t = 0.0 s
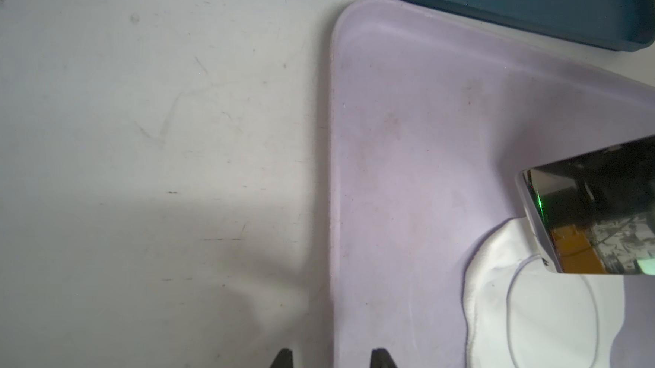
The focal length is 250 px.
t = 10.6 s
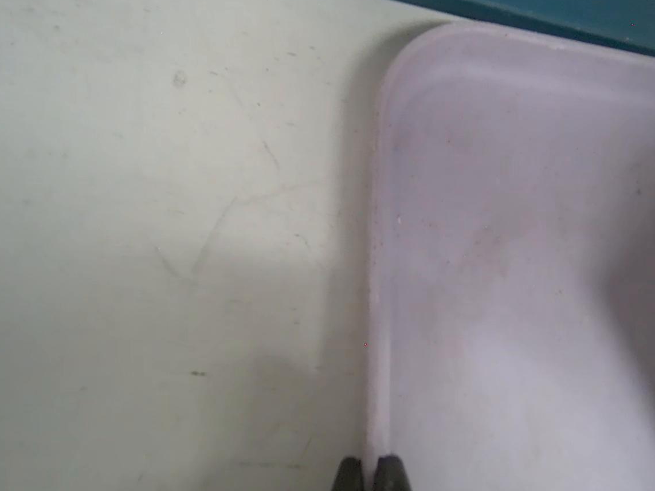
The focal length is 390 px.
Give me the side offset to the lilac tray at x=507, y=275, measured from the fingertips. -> 1.6 in right.
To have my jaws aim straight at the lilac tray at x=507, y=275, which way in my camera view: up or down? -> Up.
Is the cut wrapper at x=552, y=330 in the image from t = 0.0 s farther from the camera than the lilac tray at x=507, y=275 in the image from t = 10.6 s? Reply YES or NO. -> YES.
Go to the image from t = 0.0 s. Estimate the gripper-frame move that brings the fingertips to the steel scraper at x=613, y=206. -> 5.5 in right / 1.4 in up / 2.0 in forward.
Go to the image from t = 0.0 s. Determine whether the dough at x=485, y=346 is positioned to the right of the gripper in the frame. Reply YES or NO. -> YES.
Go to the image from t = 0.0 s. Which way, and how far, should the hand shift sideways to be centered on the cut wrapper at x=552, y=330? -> 5.4 in right.
